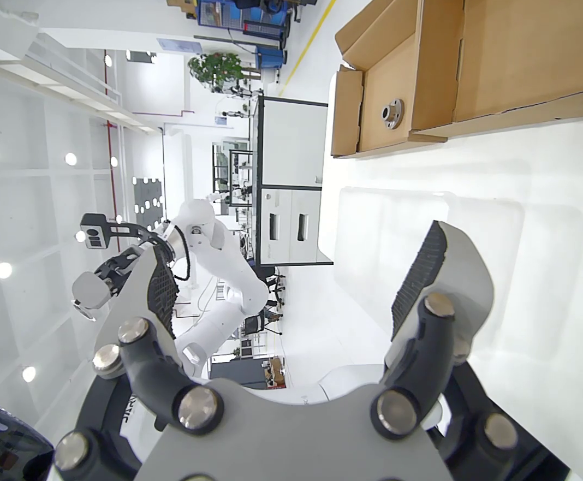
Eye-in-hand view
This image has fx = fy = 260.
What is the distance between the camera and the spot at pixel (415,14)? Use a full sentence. Measured from the camera, the spot at pixel (415,14) is 38.4 cm away.
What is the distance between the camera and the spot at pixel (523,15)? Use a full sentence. Measured from the camera, the spot at pixel (523,15) is 24.2 cm away.
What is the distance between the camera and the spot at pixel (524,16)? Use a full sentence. Measured from the camera, the spot at pixel (524,16) is 24.1 cm away.
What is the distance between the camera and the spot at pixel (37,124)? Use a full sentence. Measured from the camera, the spot at pixel (37,124) is 380.4 cm away.
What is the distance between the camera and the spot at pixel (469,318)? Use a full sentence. Measured from the camera, the spot at pixel (469,318) is 7.3 cm away.
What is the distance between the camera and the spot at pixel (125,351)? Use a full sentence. Measured from the camera, the spot at pixel (125,351) is 7.4 cm away.
